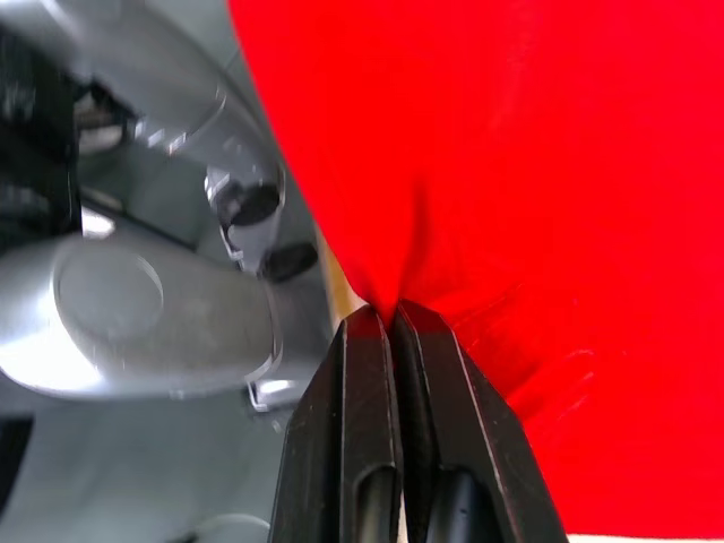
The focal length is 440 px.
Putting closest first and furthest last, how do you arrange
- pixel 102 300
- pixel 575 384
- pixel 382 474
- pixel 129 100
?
pixel 382 474 < pixel 575 384 < pixel 102 300 < pixel 129 100

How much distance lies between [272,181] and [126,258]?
36.2 cm

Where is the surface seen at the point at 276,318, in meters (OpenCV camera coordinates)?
(-0.070, 0.040, 0.361)

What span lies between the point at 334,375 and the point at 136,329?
0.720ft

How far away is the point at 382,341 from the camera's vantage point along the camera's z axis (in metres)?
0.076

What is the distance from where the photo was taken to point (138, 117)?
0.397m

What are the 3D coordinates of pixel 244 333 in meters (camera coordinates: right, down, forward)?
(-0.086, 0.047, 0.325)

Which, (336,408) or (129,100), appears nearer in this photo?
(336,408)

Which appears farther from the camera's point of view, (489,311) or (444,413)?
(489,311)

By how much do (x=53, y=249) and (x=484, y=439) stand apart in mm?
244

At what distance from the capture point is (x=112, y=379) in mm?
239

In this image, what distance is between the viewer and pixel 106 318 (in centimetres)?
23.8

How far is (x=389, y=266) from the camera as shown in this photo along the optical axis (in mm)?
92

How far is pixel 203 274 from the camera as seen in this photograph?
310 millimetres

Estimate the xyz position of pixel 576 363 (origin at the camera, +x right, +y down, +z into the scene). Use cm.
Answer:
(5.2, 2.3, 10.6)

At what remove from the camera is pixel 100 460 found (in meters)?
0.823

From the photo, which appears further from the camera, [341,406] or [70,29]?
[70,29]

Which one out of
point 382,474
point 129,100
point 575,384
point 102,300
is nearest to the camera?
point 382,474

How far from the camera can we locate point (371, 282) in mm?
90

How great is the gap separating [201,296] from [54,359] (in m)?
0.094

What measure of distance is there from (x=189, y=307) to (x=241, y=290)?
0.055 m

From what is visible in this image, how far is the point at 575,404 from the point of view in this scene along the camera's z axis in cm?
10.4

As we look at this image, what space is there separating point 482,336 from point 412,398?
44 millimetres
